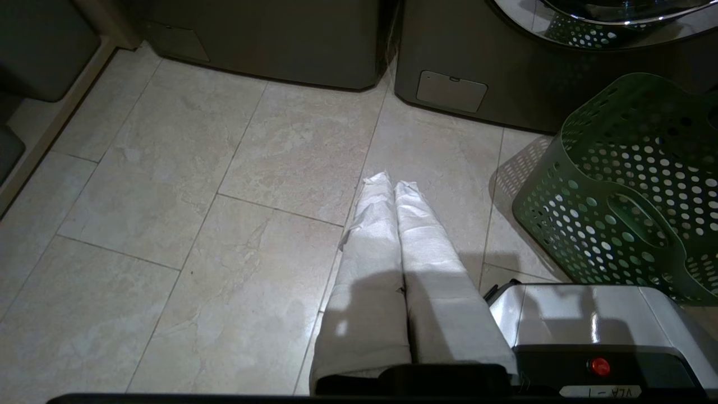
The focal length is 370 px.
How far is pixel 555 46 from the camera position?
2.396 ft

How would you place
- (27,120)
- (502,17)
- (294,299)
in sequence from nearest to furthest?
(502,17) → (294,299) → (27,120)

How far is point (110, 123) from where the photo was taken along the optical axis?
100.6 cm

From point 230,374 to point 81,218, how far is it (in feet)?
1.800

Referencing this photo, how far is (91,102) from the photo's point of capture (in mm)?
1032

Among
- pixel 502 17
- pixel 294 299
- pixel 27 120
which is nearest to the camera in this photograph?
pixel 502 17

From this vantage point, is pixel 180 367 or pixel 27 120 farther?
pixel 27 120

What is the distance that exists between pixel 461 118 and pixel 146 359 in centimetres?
97.1

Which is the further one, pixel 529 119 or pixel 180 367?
pixel 529 119

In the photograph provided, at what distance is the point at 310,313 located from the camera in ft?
2.682

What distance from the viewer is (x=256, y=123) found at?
1.006m

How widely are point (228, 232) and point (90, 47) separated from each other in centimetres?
67.6

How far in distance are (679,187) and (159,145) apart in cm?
122.8

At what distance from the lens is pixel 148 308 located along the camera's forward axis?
2.698ft

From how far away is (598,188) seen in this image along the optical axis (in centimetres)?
57.4

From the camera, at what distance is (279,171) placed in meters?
0.950

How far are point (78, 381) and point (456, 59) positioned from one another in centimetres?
108.7

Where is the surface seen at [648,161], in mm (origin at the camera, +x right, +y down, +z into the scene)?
(618, -95, 763)

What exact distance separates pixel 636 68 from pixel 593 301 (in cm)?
49.8

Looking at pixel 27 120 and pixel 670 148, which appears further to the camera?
pixel 27 120

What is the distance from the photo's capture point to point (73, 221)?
0.900m

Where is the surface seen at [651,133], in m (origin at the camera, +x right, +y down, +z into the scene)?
(0.600, -0.147, 0.733)

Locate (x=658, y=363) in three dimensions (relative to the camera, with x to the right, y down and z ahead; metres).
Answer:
(0.481, 0.252, 0.573)
